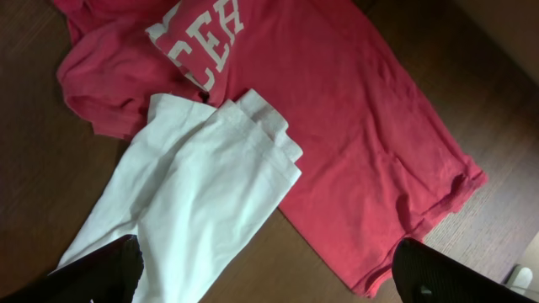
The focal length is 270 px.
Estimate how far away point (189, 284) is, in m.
0.306
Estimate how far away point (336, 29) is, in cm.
33.6
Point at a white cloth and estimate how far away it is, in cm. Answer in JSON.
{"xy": [206, 175], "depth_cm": 30.3}
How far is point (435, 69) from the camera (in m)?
0.355
